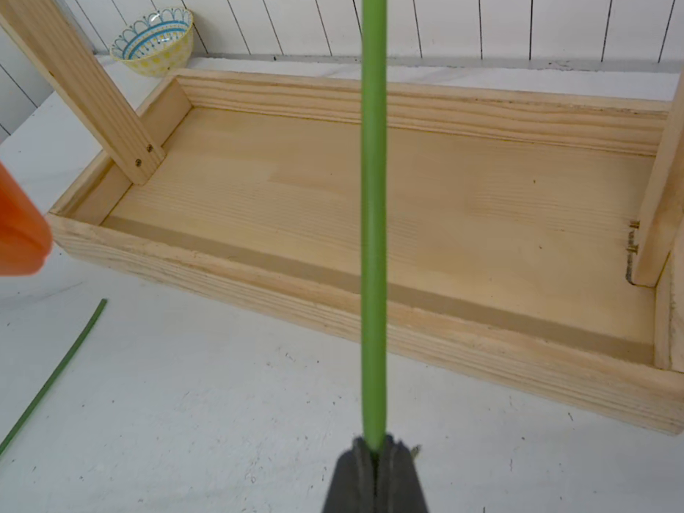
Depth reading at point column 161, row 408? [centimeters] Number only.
42.4
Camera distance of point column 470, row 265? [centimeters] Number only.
40.7
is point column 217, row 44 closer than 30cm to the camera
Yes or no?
no
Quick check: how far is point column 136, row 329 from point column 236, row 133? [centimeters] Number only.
23.3
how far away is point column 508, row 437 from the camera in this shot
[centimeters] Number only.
34.0
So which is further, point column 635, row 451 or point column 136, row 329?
point column 136, row 329
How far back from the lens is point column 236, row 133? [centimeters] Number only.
58.2
